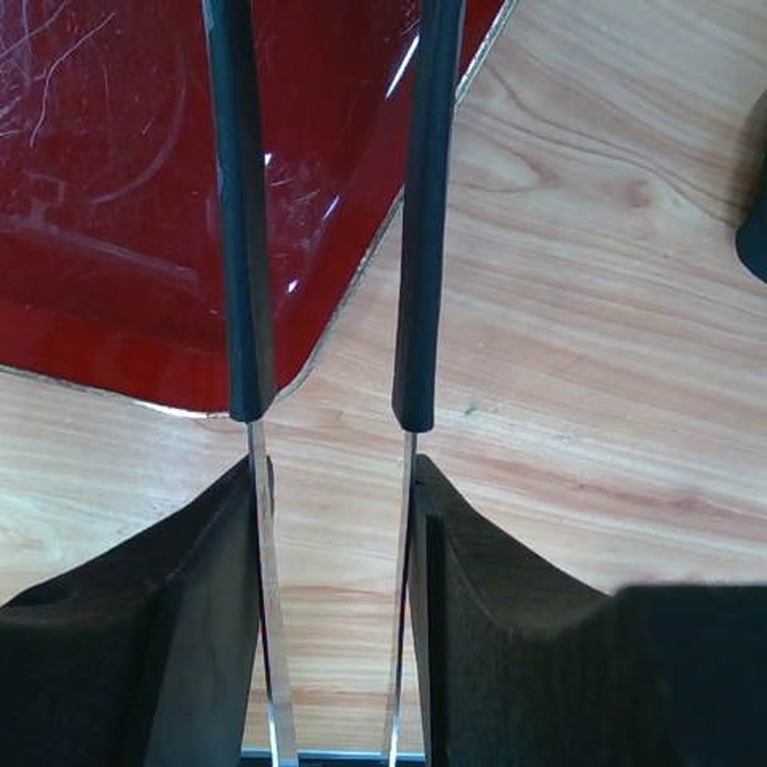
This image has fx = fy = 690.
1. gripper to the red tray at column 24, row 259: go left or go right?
With respect to the fingers, the red tray at column 24, row 259 is located on the left.
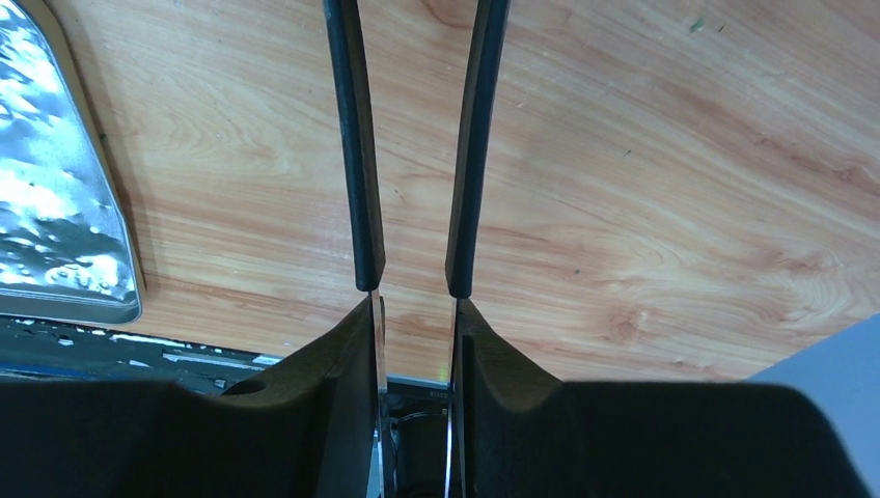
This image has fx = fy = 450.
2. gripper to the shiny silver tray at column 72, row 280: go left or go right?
With respect to the fingers, the shiny silver tray at column 72, row 280 is located on the left.
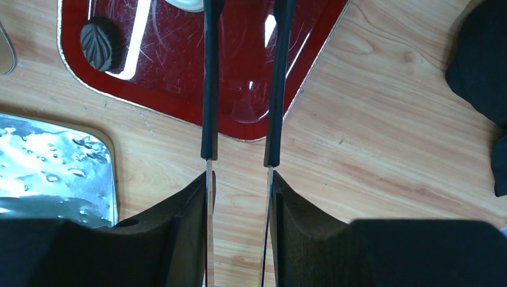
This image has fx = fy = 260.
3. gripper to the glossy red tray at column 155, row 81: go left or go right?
With respect to the fingers, the glossy red tray at column 155, row 81 is located on the left.
